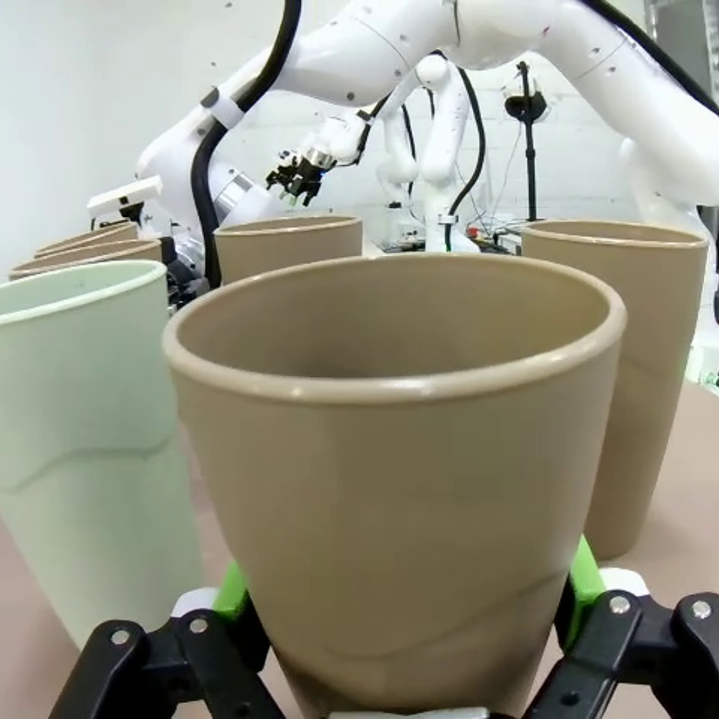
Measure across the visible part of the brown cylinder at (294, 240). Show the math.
Real size ≈ 8.0 cm
Opposite edges: (220, 256), (362, 226)
Size in the image = √((362 - 220)² + (256 - 226)²) = 145 px
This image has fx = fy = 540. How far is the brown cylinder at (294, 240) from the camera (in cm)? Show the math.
Depth = focal length · real size / size in the image = 540 · 8.0 / 145 = 29.8 cm
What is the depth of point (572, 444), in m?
0.07
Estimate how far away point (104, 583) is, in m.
0.16
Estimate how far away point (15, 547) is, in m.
0.28
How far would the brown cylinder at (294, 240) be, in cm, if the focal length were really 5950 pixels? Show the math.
Depth = focal length · real size / size in the image = 5950 · 8.0 / 145 = 328.3 cm
